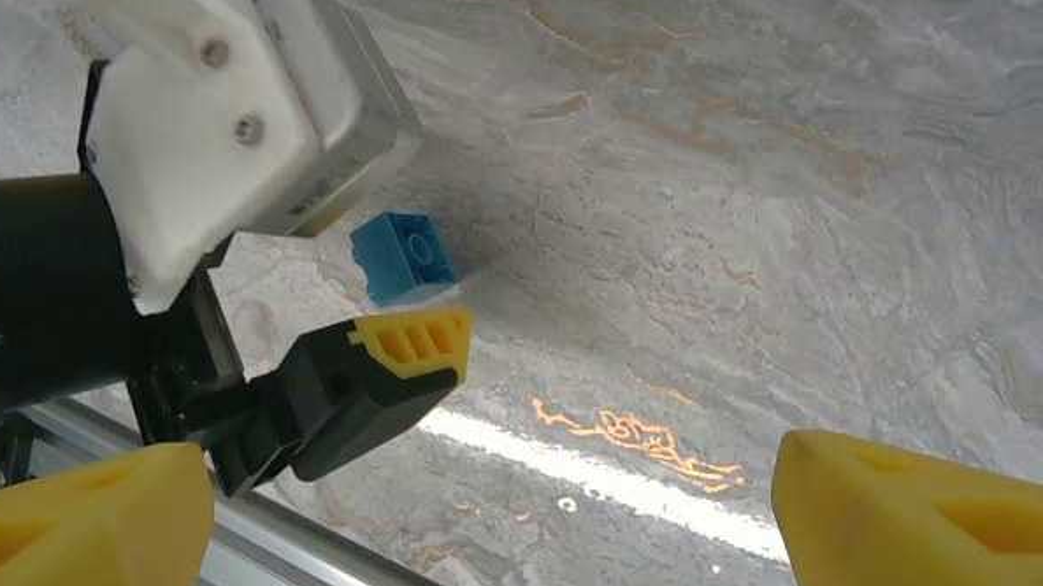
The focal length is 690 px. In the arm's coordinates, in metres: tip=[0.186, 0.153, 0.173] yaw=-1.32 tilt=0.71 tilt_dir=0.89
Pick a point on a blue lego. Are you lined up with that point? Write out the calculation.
Blue lego: at (401, 257)
Going straight down, the gripper lands at: (704, 354)
Offset right in the picture ≈ -0.101 m
Offset up in the picture ≈ 0.037 m
Picture right, in the arm's axes = (cos(yaw), sin(yaw)) = (cos(-1.32), sin(-1.32)) = (0.248, -0.969)
Picture up, in the arm's axes = (-sin(yaw), cos(yaw)) = (0.969, 0.248)
Move = offset right × picture right + offset up × picture up = -0.101 × (0.248, -0.969) + 0.037 × (0.969, 0.248) = (0.011, 0.107) m
New position = tip + move = (0.186, 0.153) + (0.011, 0.107) = (0.197, 0.260) m
Length of the move = √(0.011² + 0.107²) = 0.108 m
Lined up (within 0.02 m)? 0.108 ≥ 0.02, so no
